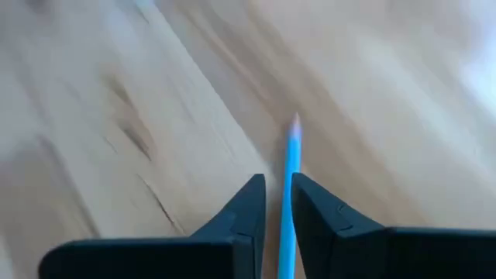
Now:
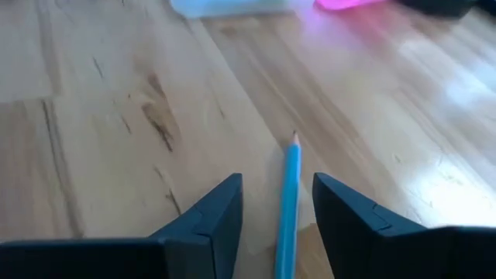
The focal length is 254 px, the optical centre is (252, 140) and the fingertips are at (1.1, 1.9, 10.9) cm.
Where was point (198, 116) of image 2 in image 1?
[166, 121]
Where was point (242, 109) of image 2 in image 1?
[206, 104]
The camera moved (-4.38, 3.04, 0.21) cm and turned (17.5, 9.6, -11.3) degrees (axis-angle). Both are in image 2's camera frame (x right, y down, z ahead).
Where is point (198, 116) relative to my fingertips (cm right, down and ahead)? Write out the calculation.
In image 1: (166, 121)
Lens distortion: small
Without the rotation = (166, 121) rotated by (-17.5, -9.6, 11.3) degrees = (112, 178)
Shift in x = 112 - 198 = -86 px
Pixels from centre = 112 - 252 = -140 px
Depth = (focal length * move right - pixels from centre * move ahead) / shift = (254 * (-4.38) - (-140) * 0.21) / (-86) = (-1112.52 - (-29.4)) / (-86) = -1083.12 / (-86) = 12.6 cm
Right of the camera = (x - centre x) * depth / focal length = (198 - 252) * 12.6 / 254 = -2.7 cm
Down from the camera = (y - centre y) * depth / focal length = (116 - 140) * 12.6 / 254 = -1.2 cm
Offset = (right, down, depth) - fingertips = (-2.7, -1.2, 12.6) - (1.1, 1.9, 10.9) = (-3.8, -3.1, 1.7) cm
Between the fingers? no
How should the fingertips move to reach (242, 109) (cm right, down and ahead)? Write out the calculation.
In image 1: (206, 104)
Lens distortion: small
Without the rotation = (206, 104) rotated by (-17.5, -9.6, 11.3) degrees = (161, 169)
Shift in x = 161 - 242 = -81 px
Pixels from centre = 161 - 252 = -91 px
Depth = (focal length * move right - pixels from centre * move ahead) / shift = (254 * (-4.38) - (-91) * 0.21) / (-81) = (-1112.52 - (-19.11)) / (-81) = -1093.41 / (-81) = 13.5 cm
Right of the camera = (x - centre x) * depth / focal length = (242 - 252) * 13.5 / 254 = -0.5 cm
Down from the camera = (y - centre y) * depth / focal length = (109 - 140) * 13.5 / 254 = -1.6 cm
Offset = (right, down, depth) - fingertips = (-0.5, -1.6, 13.5) - (1.1, 1.9, 10.9) = (-1.6, -3.5, 2.6) cm
Between the fingers? no
